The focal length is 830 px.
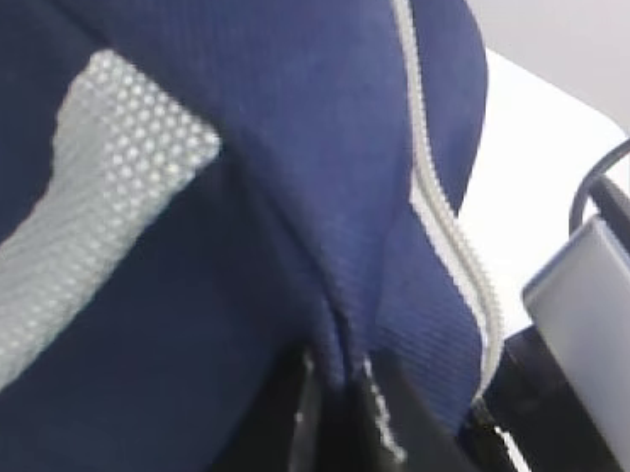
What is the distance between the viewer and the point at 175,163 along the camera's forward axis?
100mm

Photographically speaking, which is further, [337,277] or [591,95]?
[591,95]

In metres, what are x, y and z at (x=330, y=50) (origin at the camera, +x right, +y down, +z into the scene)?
(0.002, -0.024, 0.107)

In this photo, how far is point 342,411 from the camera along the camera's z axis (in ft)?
0.348

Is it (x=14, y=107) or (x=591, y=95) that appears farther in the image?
(x=591, y=95)

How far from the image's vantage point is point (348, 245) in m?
0.104

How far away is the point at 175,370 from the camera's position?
0.120 metres

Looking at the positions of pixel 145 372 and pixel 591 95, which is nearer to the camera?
pixel 145 372

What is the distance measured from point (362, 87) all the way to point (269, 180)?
0.067ft

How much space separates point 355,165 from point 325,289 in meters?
0.017

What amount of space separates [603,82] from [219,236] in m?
0.863

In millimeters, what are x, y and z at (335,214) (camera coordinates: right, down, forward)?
(3, -3, 103)

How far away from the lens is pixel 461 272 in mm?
129

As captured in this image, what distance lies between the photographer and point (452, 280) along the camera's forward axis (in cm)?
12.7

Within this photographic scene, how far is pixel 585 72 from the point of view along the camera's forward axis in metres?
0.884

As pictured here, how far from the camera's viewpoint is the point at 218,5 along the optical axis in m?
0.101

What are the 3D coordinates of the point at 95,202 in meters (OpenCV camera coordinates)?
(-0.027, -0.004, 0.104)

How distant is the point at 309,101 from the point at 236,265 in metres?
0.023

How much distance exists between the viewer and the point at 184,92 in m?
0.099

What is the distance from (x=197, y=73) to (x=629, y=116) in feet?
2.933

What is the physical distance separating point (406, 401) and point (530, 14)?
82.0cm
